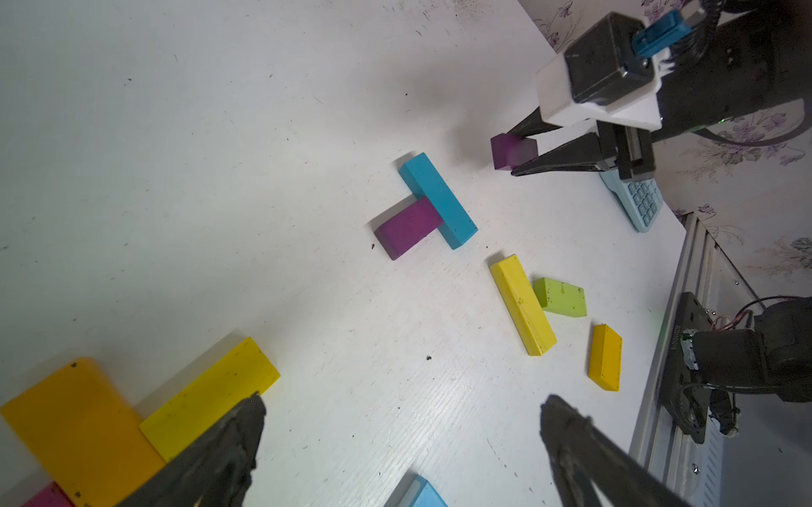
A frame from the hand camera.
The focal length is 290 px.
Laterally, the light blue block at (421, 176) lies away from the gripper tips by 1.9 centimetres to the right.
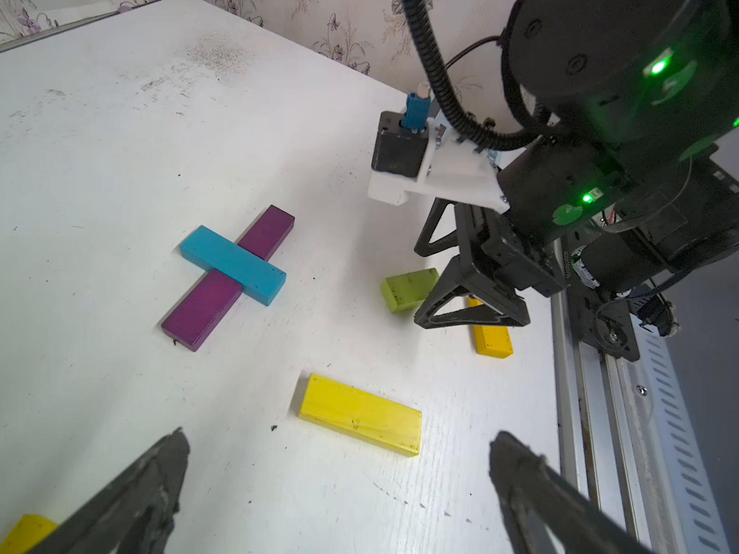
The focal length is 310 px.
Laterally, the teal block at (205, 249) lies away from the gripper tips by 11.4 centimetres to the left.
